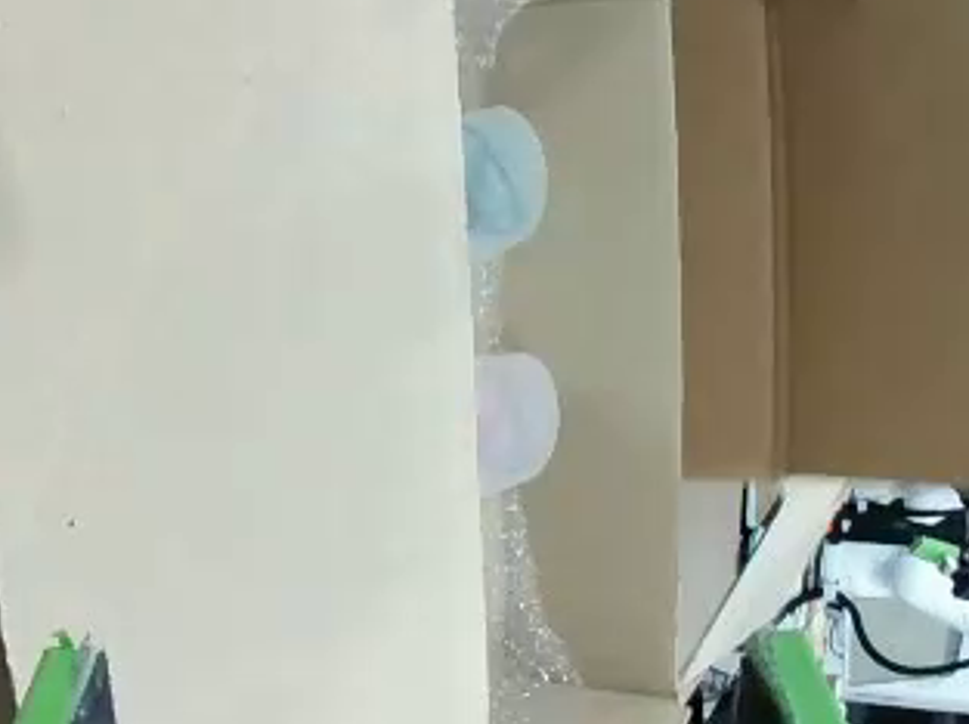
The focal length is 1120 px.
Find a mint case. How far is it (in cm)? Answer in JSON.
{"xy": [503, 174], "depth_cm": 45.3}
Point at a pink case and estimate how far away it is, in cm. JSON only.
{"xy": [515, 416], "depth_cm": 49.0}
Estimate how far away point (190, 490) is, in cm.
22.3
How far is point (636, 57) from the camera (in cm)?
47.1
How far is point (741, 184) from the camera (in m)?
0.508
